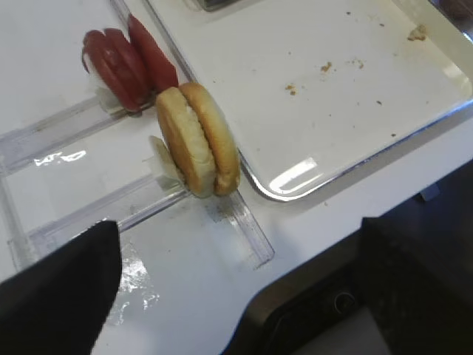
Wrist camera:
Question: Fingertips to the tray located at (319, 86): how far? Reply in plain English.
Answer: The gap is 26.9 cm.

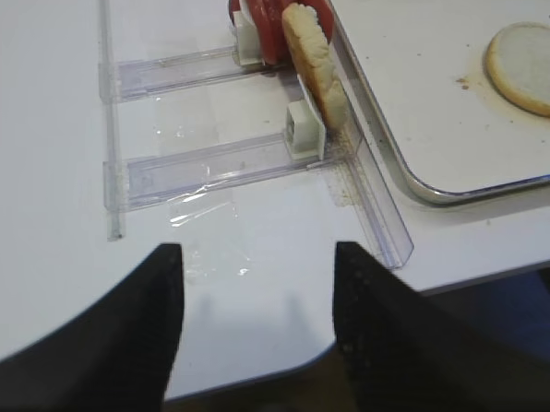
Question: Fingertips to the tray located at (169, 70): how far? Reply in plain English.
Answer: The gap is 29.2 cm.

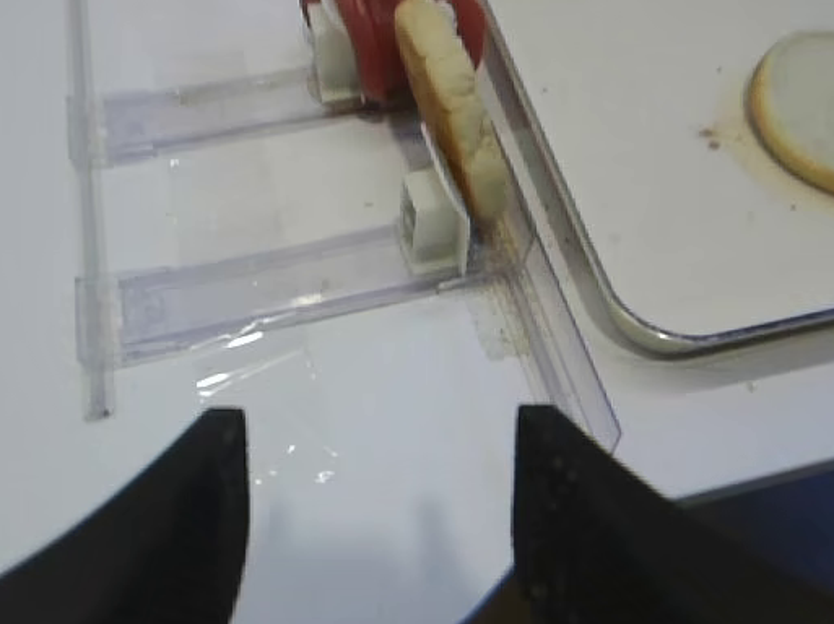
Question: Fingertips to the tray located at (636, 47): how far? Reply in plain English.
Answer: The gap is 32.8 cm.

